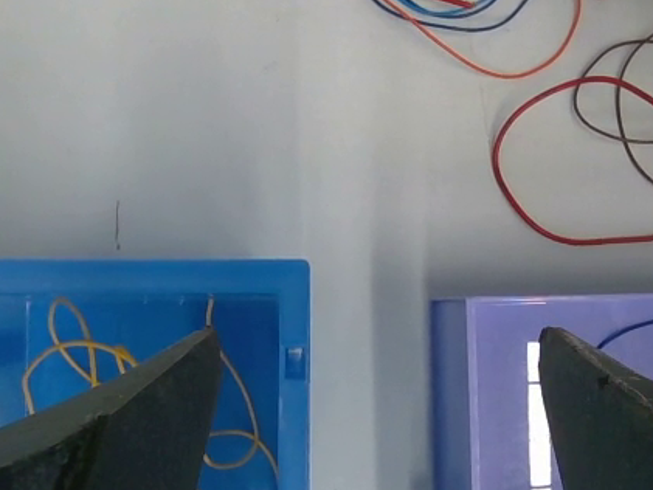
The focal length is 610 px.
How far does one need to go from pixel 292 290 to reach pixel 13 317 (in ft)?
0.536

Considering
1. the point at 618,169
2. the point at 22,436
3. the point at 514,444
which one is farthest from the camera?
the point at 618,169

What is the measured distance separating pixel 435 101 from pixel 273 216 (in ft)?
0.362

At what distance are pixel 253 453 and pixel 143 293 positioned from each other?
13.7cm

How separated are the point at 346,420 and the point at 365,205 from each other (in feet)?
0.382

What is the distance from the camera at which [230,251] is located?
32.5 centimetres

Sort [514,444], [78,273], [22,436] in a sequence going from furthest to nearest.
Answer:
[514,444], [78,273], [22,436]

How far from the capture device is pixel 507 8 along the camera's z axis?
0.346 m

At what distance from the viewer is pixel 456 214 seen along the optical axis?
334mm

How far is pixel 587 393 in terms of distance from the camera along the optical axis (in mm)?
109

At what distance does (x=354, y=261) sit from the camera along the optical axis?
32.8 centimetres

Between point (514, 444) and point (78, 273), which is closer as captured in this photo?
point (78, 273)

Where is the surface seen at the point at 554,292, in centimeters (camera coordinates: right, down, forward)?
(13.0, 2.7, 33.3)

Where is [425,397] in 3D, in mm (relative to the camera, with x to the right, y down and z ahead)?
(54, 83, 324)

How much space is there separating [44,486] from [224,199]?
258mm

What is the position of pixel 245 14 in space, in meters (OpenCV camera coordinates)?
(-0.043, -0.124, 0.337)

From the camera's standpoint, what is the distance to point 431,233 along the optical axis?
0.332 meters

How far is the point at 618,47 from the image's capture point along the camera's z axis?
34.8 cm

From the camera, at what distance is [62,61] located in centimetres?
32.9

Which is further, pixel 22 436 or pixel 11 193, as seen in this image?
pixel 11 193

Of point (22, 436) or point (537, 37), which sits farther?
point (537, 37)

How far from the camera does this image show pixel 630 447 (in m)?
0.089

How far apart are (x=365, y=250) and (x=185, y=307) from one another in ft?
0.323
